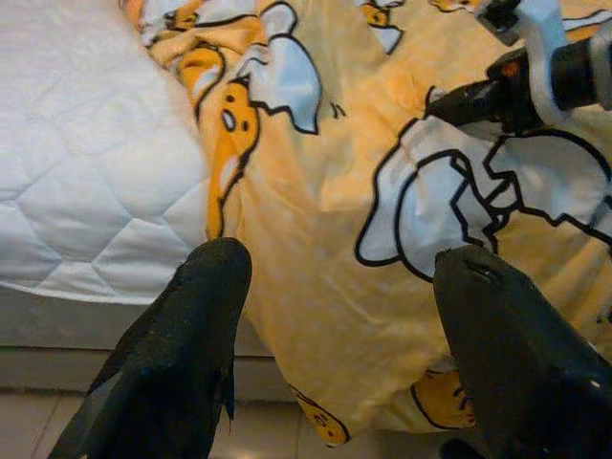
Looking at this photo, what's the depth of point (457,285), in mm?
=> 89 mm.
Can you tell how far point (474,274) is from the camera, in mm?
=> 82 mm.
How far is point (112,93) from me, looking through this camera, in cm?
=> 52.5 cm.
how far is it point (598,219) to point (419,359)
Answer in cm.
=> 20.5 cm.
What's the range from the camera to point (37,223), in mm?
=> 444 mm.
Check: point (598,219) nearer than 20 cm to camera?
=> No.
